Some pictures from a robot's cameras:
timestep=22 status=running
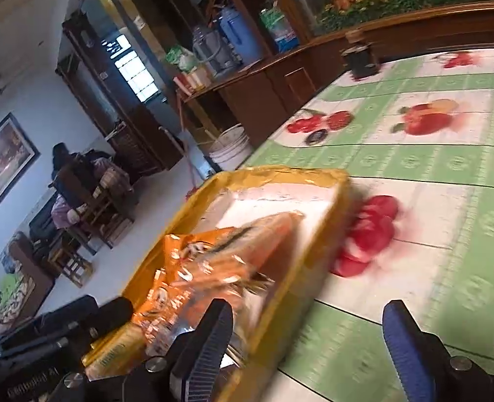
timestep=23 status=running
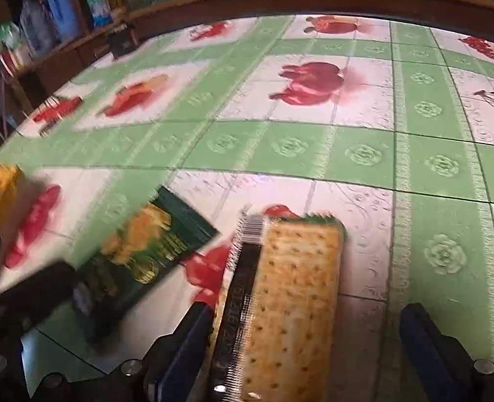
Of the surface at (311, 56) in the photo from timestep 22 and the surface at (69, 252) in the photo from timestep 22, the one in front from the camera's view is the surface at (311, 56) in the photo from timestep 22.
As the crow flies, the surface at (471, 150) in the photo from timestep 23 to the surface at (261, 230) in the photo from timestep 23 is 16cm.
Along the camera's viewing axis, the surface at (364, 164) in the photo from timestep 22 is 30cm out.
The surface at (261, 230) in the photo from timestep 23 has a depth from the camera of 13cm.
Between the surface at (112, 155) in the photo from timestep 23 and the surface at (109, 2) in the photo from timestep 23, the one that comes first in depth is the surface at (112, 155) in the photo from timestep 23.
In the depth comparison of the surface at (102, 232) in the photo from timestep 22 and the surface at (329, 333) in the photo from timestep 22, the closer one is the surface at (329, 333) in the photo from timestep 22.
